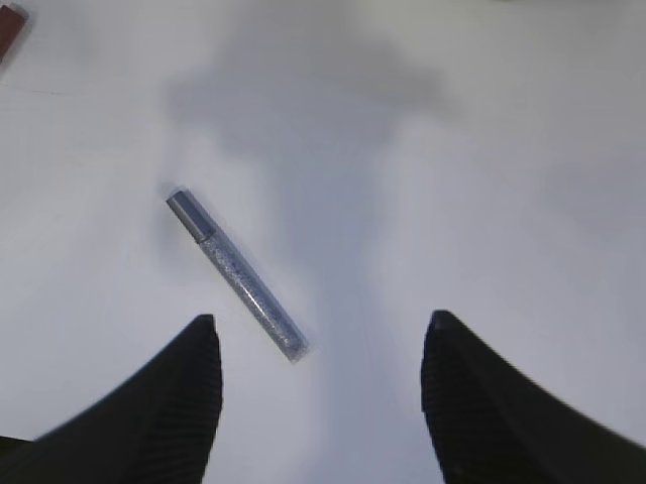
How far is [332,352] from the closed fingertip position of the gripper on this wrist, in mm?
216

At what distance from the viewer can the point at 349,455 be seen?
0.337 metres

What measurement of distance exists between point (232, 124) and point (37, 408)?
0.211m

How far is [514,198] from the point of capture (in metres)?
0.336

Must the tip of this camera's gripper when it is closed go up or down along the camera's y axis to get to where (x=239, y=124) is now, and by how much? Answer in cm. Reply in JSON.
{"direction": "up", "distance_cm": 8.7}

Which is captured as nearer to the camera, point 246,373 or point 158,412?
point 158,412

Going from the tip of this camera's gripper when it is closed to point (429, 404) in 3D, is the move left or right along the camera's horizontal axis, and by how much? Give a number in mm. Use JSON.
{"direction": "right", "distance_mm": 25}

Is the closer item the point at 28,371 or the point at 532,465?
the point at 532,465

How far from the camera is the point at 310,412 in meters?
0.331

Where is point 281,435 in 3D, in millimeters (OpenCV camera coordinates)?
(-29, 140, 329)

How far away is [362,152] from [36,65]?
0.198 metres

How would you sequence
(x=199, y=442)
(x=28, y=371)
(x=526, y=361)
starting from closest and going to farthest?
(x=199, y=442)
(x=28, y=371)
(x=526, y=361)

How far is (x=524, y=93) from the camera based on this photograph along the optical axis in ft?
1.080

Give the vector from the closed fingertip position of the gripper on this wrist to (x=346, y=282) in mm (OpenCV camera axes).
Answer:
(15, 14, 204)

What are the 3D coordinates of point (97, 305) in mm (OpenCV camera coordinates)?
(-139, 50, 305)

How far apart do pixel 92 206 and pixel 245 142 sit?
9.9 cm

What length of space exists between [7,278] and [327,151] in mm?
206

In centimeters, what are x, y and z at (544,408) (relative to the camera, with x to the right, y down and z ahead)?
(3.4, 2.9, 7.7)

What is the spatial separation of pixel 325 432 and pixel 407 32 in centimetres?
26.6

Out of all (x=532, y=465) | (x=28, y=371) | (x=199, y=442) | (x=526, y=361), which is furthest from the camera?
(x=526, y=361)

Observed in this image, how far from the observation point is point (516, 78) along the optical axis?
327 mm

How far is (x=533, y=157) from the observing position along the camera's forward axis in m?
0.335

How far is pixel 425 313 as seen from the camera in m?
0.335

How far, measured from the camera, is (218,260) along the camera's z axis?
0.302 metres

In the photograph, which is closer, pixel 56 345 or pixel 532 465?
pixel 532 465

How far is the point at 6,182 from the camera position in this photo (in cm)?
29.1

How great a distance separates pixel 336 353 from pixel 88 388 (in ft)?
0.512
